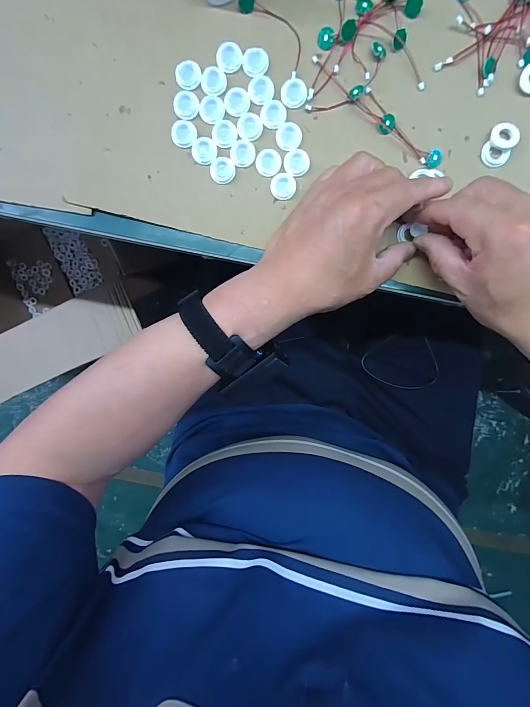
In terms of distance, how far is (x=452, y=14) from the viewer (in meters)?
0.285

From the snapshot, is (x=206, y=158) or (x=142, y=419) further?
(x=206, y=158)

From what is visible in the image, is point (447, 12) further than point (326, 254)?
Yes

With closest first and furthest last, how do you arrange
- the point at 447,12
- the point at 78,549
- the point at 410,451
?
the point at 78,549, the point at 447,12, the point at 410,451

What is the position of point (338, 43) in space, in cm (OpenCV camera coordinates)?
(6.4, -26.9, 29.1)

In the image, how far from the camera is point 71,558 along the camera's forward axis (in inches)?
9.32

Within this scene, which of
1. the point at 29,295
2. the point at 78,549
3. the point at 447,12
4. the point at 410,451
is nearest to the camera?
the point at 78,549

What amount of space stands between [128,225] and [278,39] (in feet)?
0.689

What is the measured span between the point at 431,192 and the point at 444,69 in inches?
4.99

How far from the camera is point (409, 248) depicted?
29.4cm

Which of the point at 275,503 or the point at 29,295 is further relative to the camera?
the point at 29,295

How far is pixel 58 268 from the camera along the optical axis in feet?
3.425

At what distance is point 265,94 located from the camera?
0.298m

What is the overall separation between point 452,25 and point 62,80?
13.52 inches

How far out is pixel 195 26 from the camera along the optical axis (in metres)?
0.296

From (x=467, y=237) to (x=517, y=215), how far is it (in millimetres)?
30

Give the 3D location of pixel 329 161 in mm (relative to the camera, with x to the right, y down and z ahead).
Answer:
(59, -175, 305)

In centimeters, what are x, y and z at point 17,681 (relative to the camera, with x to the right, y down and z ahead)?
(-12.9, 17.0, 17.4)

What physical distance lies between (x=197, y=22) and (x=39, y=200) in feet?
0.702

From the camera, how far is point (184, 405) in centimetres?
28.4

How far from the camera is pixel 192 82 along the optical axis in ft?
0.977

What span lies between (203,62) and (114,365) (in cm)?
27.6

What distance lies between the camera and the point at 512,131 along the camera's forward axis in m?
0.288
